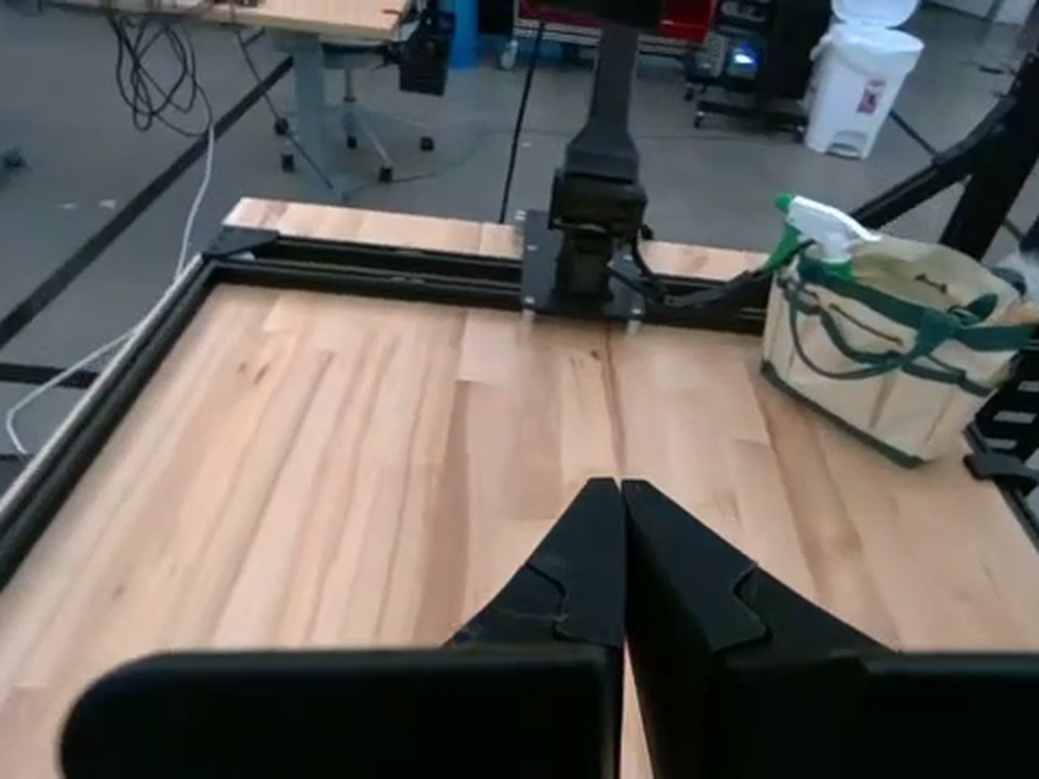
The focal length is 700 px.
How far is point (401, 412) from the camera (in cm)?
58.0
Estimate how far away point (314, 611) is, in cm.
43.3
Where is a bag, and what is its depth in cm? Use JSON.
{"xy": [895, 334], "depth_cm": 54.2}
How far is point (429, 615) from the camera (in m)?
0.442
